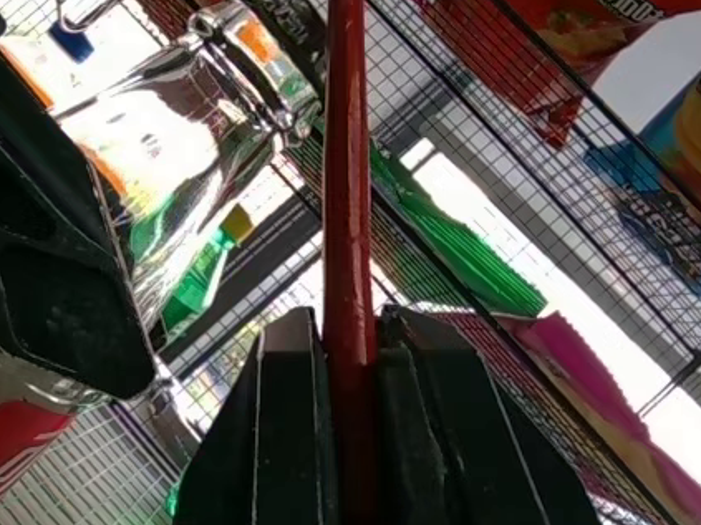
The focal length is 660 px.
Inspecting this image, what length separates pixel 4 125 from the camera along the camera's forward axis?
7.1cm

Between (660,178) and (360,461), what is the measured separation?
0.396 metres

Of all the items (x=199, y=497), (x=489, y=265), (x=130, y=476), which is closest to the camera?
(x=199, y=497)

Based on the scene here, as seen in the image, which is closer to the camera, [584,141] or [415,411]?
[415,411]

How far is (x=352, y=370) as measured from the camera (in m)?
0.080

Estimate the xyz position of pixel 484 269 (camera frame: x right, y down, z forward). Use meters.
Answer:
(0.053, 0.003, 0.271)

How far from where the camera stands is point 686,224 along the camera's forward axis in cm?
42.3

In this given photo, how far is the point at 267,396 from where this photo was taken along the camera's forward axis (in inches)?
2.80

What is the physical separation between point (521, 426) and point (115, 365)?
5.4 cm

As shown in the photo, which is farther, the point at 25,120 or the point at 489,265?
the point at 489,265

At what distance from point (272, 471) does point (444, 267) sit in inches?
8.69

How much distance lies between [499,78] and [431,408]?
46.0cm

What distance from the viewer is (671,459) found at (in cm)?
27.5

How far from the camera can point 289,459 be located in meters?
0.064

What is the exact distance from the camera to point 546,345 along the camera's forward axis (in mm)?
273

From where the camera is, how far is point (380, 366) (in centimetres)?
7.9

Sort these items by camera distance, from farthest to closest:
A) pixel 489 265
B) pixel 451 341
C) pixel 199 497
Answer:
pixel 489 265 > pixel 451 341 > pixel 199 497

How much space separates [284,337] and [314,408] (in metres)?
0.015

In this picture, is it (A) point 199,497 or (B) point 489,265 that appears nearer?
(A) point 199,497

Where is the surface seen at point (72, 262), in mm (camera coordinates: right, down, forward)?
(-34, 0, 76)

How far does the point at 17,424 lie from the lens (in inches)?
3.64

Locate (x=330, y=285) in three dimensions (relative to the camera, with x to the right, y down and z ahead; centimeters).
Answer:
(-0.3, 0.3, 8.8)

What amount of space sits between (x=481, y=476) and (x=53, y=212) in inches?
2.17
